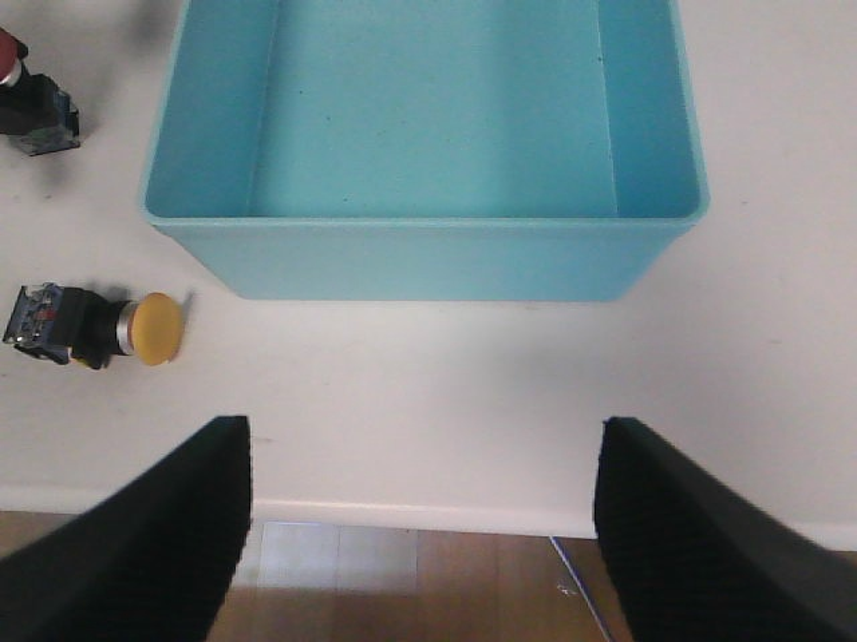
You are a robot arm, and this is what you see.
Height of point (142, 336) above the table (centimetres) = 2.9
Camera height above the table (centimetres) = 35.5
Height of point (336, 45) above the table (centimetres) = 0.0
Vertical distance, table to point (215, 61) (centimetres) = 6.4
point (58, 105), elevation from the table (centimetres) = 3.2
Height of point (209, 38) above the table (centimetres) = 7.4
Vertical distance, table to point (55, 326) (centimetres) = 3.1
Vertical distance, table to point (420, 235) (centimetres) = 9.3
